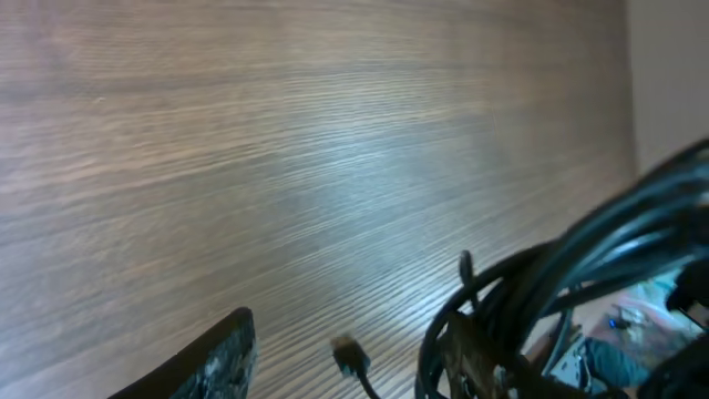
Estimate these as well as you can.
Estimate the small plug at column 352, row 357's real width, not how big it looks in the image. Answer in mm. 24 millimetres or so.
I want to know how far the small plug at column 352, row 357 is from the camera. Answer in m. Approximately 0.302 metres.
